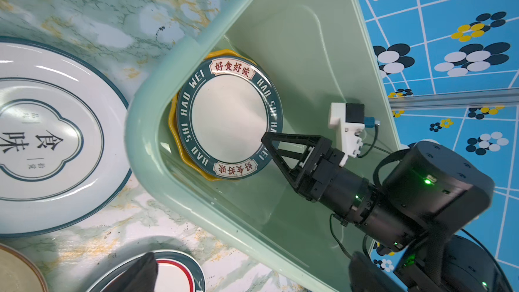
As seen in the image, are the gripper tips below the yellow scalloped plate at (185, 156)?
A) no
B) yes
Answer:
B) yes
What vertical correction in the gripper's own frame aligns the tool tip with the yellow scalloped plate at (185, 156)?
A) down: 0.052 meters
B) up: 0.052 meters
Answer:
A) down: 0.052 meters
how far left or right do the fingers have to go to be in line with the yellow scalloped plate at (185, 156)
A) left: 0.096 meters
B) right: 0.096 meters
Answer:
A) left: 0.096 meters
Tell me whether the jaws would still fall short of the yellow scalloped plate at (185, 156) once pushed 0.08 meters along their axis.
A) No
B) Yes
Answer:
B) Yes
